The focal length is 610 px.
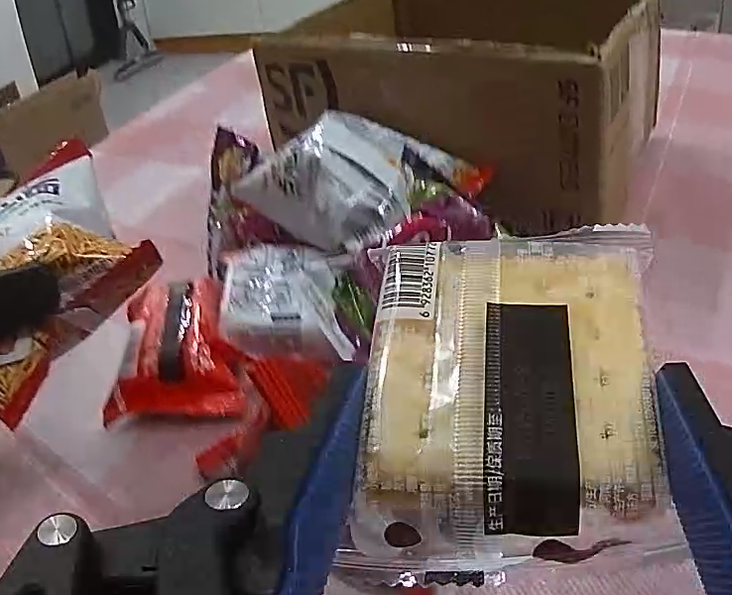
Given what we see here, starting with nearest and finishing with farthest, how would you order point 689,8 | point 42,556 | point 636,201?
point 42,556, point 636,201, point 689,8

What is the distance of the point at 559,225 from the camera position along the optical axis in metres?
0.252

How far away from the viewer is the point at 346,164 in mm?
229

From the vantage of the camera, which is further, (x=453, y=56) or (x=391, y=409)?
(x=453, y=56)

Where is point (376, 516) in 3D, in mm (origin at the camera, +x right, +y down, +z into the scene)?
(0, 40, 108)

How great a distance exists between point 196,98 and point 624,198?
434mm

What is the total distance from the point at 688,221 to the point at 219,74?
503 mm

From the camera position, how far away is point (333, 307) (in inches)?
7.67

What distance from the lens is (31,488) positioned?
0.226m

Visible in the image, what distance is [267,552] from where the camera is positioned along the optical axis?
74 mm

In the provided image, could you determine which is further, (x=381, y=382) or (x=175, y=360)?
(x=175, y=360)

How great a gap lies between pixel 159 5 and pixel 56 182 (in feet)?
9.924

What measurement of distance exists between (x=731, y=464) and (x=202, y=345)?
0.203m

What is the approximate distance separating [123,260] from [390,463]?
0.119 meters

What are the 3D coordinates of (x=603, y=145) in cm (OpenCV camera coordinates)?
(9.2, -5.9, 21.9)

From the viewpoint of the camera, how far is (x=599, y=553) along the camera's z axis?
99 mm

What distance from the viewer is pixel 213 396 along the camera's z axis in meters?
0.231

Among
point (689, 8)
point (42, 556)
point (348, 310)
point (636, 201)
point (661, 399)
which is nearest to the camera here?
point (42, 556)

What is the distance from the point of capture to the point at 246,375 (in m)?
0.231

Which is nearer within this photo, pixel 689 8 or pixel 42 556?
pixel 42 556

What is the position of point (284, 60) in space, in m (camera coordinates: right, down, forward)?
(-0.045, -0.117, 0.290)

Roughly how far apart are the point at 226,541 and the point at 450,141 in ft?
0.714

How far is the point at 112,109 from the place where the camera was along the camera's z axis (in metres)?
2.334
